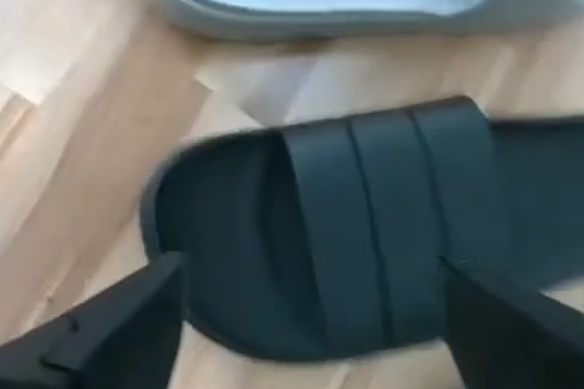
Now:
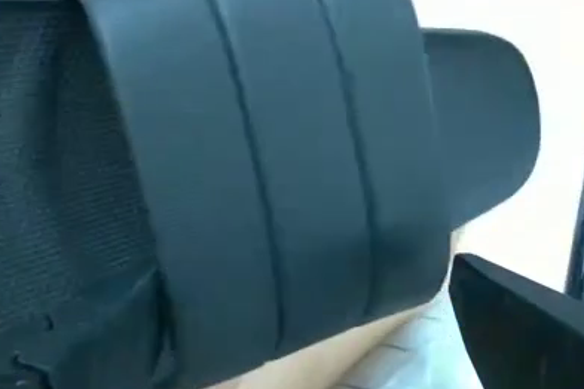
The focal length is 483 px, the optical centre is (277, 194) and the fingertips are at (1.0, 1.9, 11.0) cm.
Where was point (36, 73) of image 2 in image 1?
[259, 177]
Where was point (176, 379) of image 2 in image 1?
[323, 351]
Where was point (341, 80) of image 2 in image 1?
[431, 188]
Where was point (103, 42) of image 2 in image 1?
[293, 165]
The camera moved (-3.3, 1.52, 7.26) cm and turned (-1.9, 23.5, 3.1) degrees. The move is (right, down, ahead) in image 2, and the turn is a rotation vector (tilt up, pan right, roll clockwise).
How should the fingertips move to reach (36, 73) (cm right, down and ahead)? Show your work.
Match in image 1: (259, 177)
Lens distortion: small
With the camera's turn undone = (259, 177) rotated by (1.9, -23.5, -3.1) degrees = (44, 165)
Parallax in y = 165 − 73 = 92 px
Pixels from centre = 165 − 194 = -29 px
Depth = (focal length × move down − pixels from centre × move ahead) ÷ parallax = (483 × 1.52 − (-29) × 7.26) ÷ 92 = (734.16 − (-210.54)) ÷ 92 = 944.7 ÷ 92 = 10.3 cm
Right of the camera = (x − centre x) × depth ÷ focal length = (36 − 277) × 10.3 ÷ 483 = -5.1 cm
Down from the camera = (y − centre y) × depth ÷ focal length = (73 − 194) × 10.3 ÷ 483 = -2.6 cm
Offset = (right, down, depth) − fingertips = (-5.1, -2.6, 10.3) − (1.0, 1.9, 11.0) = (-6.1, -4.5, -0.7) cm
Would closing now pinch that exact spot? no
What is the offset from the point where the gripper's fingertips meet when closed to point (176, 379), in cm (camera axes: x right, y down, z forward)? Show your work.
Match in image 1: (323, 351)
Lens distortion: small
With the camera's turn undone = (323, 351) rotated by (1.9, -23.5, -3.1) degrees = (129, 342)
Parallax in x = 129 − 176 = -47 px
Pixels from centre = 129 − 277 = -148 px
Depth = (focal length × move right − pixels from centre × move ahead) ÷ parallax = (483 × (-3.3) − (-148) × 7.26) ÷ (-47) = (-1593.9 − (-1074.48)) ÷ (-47) = -519.42 ÷ (-47) = 11.1 cm
Right of the camera = (x − centre x) × depth ÷ focal length = (176 − 277) × 11.1 ÷ 483 = -2.3 cm
Down from the camera = (y − centre y) × depth ÷ focal length = (379 − 194) × 11.1 ÷ 483 = 4.3 cm
Offset = (right, down, depth) − fingertips = (-2.3, 4.3, 11.1) − (1.0, 1.9, 11.0) = (-3.3, 2.4, 0.1) cm
Would closing now pinch that exact spot? no
